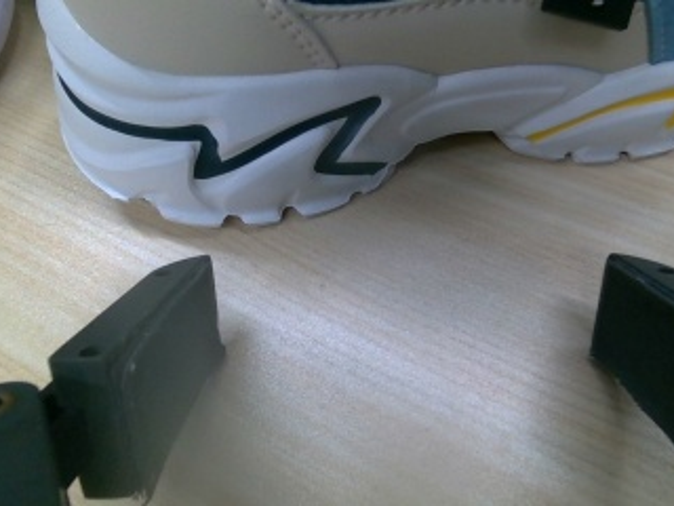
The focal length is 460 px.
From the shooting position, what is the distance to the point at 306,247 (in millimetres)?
113

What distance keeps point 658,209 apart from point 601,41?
47 millimetres

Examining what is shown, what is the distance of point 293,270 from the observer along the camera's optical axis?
11.1 centimetres

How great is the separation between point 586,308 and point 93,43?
0.116m

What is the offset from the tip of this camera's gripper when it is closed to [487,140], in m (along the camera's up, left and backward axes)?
(0.038, -0.026, -0.014)

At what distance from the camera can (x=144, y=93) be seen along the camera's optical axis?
0.091 metres

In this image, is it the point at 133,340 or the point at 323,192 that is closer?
the point at 133,340

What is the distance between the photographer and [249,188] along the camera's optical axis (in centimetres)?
10.6

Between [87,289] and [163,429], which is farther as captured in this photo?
[87,289]

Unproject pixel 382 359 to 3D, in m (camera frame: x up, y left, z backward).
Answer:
(-0.023, -0.010, -0.099)

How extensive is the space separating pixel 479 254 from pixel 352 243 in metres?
0.031

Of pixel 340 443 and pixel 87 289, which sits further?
pixel 87 289

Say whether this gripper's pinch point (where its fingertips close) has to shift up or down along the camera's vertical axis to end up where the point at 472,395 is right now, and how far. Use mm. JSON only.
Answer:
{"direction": "down", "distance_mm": 23}

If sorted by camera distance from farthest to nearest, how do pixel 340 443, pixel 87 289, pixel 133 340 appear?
pixel 87 289 > pixel 340 443 > pixel 133 340

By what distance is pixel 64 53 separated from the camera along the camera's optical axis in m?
0.093

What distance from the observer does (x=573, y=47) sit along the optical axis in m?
0.093

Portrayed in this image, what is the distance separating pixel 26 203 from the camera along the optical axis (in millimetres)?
125

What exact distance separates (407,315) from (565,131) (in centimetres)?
6.2

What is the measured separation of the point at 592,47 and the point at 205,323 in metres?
0.097

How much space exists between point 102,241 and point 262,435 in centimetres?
6.4

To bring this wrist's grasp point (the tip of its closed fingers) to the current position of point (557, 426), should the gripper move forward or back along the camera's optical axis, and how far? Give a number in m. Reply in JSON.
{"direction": "back", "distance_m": 0.022}

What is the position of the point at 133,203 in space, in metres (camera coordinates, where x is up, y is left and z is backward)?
(0.013, 0.053, -0.123)

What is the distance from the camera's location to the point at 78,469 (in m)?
0.063

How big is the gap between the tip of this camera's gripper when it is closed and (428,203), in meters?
0.021

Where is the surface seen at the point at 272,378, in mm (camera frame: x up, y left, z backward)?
(-27, 14, -99)

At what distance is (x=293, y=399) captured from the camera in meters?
0.097

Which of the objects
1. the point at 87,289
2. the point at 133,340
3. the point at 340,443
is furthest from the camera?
the point at 87,289
